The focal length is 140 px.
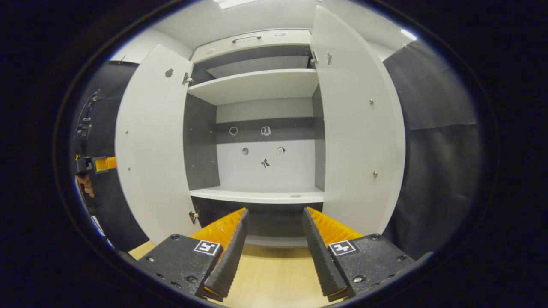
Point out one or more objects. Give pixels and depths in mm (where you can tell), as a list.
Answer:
- metal handle (246,38)
- light grey shoe cabinet (257,86): 351 mm

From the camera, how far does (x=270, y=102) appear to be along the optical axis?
467 millimetres

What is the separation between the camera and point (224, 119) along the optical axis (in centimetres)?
49.0

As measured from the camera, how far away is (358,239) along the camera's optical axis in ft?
0.203

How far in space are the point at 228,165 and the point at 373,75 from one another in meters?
0.521

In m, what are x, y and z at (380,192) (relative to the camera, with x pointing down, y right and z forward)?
(0.037, 0.097, 0.095)

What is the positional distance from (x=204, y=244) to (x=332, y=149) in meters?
0.244

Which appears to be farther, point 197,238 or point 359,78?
point 359,78

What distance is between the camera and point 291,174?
488mm

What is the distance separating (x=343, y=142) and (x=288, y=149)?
301 millimetres

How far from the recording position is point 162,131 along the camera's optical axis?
0.813ft

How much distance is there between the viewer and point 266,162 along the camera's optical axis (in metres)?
0.493

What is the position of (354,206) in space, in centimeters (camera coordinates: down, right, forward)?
(7.2, 10.3, 14.6)

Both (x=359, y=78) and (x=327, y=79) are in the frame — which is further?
(x=327, y=79)

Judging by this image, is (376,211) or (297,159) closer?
(376,211)

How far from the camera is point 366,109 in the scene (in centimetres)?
11.1

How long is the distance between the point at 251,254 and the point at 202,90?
59.9 centimetres

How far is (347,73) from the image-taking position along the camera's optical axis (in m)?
0.127
